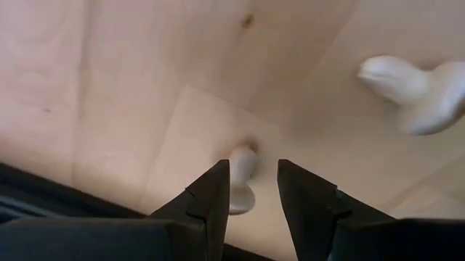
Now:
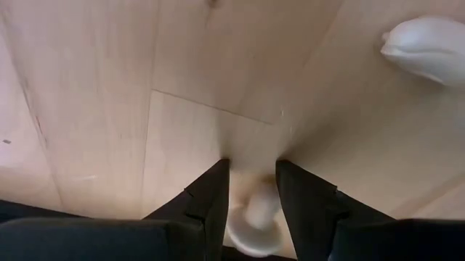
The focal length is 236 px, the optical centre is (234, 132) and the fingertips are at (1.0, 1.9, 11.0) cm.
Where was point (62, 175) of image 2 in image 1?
[84, 150]
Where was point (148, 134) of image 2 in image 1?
[171, 120]
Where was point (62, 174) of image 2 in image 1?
[83, 149]
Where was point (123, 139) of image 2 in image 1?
[147, 123]
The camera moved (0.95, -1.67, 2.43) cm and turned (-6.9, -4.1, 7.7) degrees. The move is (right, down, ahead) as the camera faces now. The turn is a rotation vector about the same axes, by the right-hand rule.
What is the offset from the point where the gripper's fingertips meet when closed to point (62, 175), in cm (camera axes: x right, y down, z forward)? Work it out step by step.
Same point in image 1: (84, 150)
Lens distortion: small
With the camera's turn undone = (84, 150) rotated by (6.9, 4.1, -7.7) degrees = (109, 139)
Disparity in x = 109 − 62 = 47 px
Pixels from centre = 109 − 234 = -125 px
Depth = (focal length × move right − pixels from centre × move ahead) ÷ disparity = (236 × 0.95 − (-125) × 2.43) ÷ 47 = (224.2 − (-303.75)) ÷ 47 = 527.95 ÷ 47 = 11.2 cm
Right of the camera = (x − centre x) × depth ÷ focal length = (62 − 234) × 11.2 ÷ 236 = -8.2 cm
Down from the camera = (y − centre y) × depth ÷ focal length = (175 − 132) × 11.2 ÷ 236 = 2.0 cm
Offset = (right, down, depth) − fingertips = (-8.2, 2.0, 11.2) − (1.0, 1.9, 11.0) = (-9.2, 0.1, 0.2) cm
Would closing now pinch that exact spot? no
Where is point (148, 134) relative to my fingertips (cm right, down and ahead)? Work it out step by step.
Same point in image 1: (171, 120)
Lens distortion: small
With the camera's turn undone = (171, 120) rotated by (6.9, 4.1, -7.7) degrees = (185, 99)
Disparity in x = 185 − 148 = 37 px
Pixels from centre = 185 − 234 = -49 px
Depth = (focal length × move right − pixels from centre × move ahead) ÷ disparity = (236 × 0.95 − (-49) × 2.43) ÷ 37 = (224.2 − (-119.07)) ÷ 37 = 343.27 ÷ 37 = 9.3 cm
Right of the camera = (x − centre x) × depth ÷ focal length = (148 − 234) × 9.3 ÷ 236 = -3.4 cm
Down from the camera = (y − centre y) × depth ÷ focal length = (134 − 132) × 9.3 ÷ 236 = 0.1 cm
Offset = (right, down, depth) − fingertips = (-3.4, 0.1, 9.3) − (1.0, 1.9, 11.0) = (-4.4, -1.8, -1.7) cm
Would closing now pinch that exact spot? no
